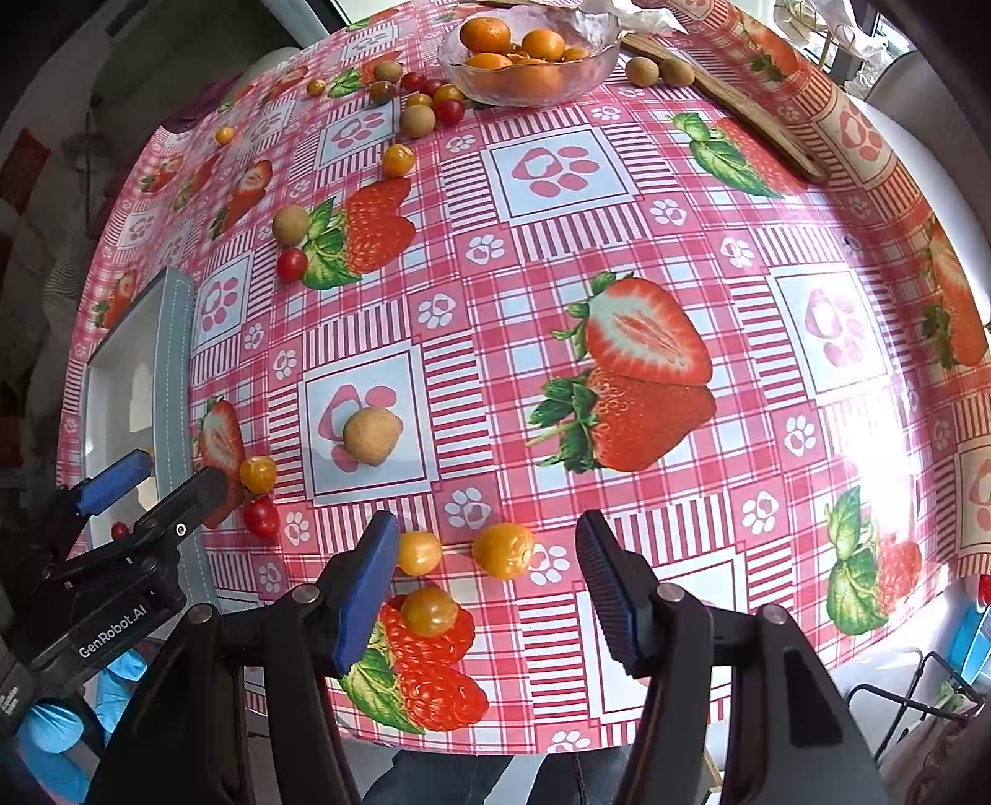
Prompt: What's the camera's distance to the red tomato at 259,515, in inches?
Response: 6.7 inches

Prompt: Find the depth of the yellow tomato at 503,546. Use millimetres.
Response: 137 millimetres

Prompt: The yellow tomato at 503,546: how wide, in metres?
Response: 0.022 metres

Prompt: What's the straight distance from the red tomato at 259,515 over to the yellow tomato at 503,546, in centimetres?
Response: 12.9 centimetres

